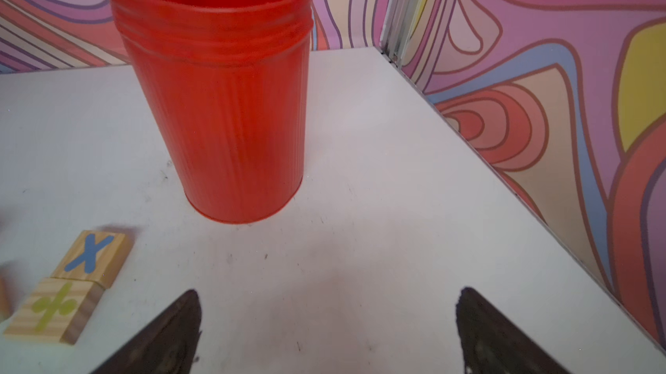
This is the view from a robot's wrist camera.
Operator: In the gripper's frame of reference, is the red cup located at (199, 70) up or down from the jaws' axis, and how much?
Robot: Up 0.065 m
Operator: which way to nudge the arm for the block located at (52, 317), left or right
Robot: left
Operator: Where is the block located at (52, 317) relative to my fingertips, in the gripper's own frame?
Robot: Left 0.159 m, down 0.057 m, forward 0.031 m
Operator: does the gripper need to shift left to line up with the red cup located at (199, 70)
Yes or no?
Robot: Yes
